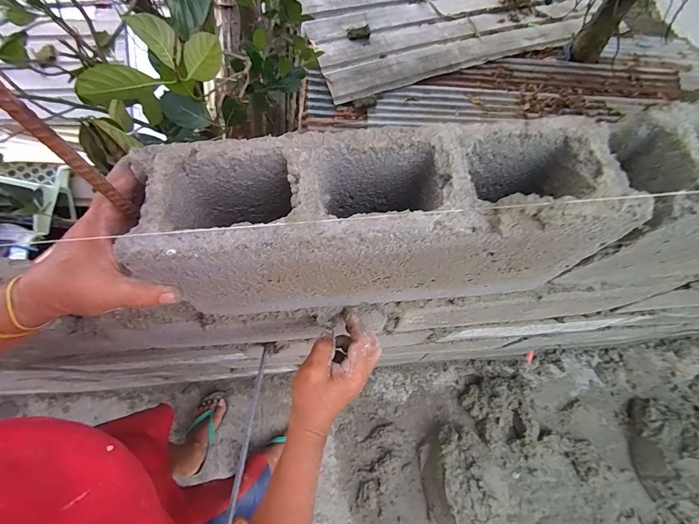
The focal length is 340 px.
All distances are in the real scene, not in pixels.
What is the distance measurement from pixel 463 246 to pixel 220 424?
1.231 metres

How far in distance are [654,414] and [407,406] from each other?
866 mm

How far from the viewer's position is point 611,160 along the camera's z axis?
0.833 ft

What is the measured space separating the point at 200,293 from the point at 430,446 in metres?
1.106

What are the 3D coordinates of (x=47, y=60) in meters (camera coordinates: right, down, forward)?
(-0.482, -0.321, 0.537)

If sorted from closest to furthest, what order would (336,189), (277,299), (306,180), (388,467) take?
(306,180), (336,189), (277,299), (388,467)

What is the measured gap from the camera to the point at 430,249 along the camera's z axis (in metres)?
0.263

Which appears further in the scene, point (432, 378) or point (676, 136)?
point (432, 378)

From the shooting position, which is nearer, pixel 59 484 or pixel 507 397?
pixel 59 484

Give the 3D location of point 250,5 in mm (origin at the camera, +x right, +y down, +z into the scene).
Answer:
(-413, -1066, 1398)

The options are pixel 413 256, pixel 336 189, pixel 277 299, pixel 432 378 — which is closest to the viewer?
pixel 413 256

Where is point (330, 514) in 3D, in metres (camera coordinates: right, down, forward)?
(-0.061, 0.820, 1.095)

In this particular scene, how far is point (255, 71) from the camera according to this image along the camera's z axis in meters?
1.356

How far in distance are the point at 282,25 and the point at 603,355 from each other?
6.187 ft

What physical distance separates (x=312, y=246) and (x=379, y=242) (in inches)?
1.89

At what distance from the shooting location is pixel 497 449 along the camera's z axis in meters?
1.161

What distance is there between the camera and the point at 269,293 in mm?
340

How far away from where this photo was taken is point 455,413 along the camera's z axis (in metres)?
1.217

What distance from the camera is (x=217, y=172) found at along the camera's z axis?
27.0 centimetres

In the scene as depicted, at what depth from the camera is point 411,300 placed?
0.418 meters

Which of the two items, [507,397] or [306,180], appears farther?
[507,397]

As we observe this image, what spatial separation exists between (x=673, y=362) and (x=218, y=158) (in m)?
1.758

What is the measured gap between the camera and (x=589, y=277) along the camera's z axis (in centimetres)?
39.6
